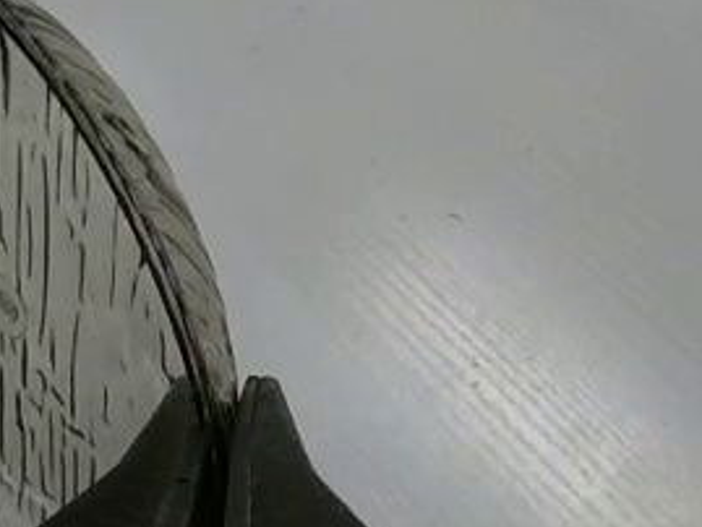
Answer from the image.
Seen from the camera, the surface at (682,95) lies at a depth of 389 mm.
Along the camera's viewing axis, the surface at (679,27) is 400 mm out.
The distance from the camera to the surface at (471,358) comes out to 380 mm.
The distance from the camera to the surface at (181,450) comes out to 108 mm.
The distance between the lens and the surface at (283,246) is 427 mm.
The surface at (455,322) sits 387 mm from the camera.
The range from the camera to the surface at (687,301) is 360 mm.
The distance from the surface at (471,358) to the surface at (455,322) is 16 mm.
